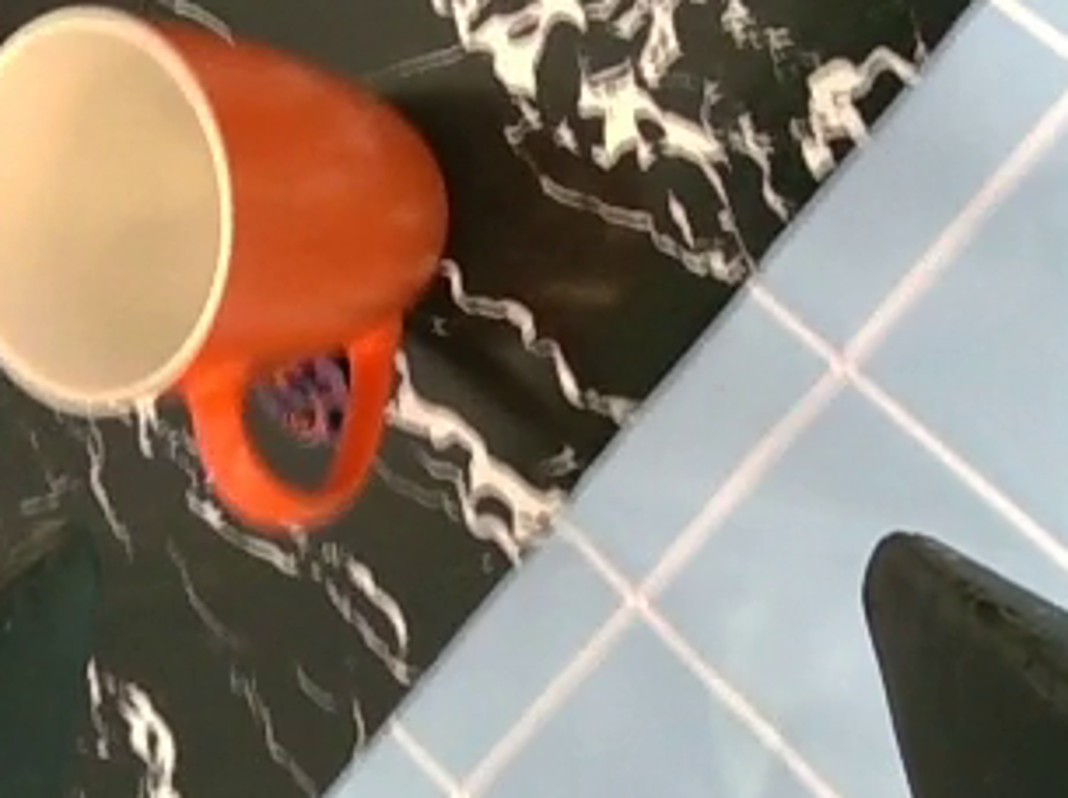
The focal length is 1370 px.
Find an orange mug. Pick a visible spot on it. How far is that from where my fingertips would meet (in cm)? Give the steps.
Where the fingertips would meet: pixel (480, 576), depth: about 14.9 cm
Orange mug: pixel (271, 194), depth: about 27.9 cm
Ahead = object depth - fingertip depth = 27.9 - 14.9 = 13.0 cm
Right of the fingertips: about -4.4 cm
Down from the fingertips: about -6.1 cm
Total distance = sqrt(ahead^2 + right^2 + down^2) = sqrt(13.0^2 + (-4.4)^2 + (-6.1)^2) = 15.0 cm
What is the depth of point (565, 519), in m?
0.350
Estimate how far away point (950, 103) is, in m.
0.293
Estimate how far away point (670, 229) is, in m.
0.330
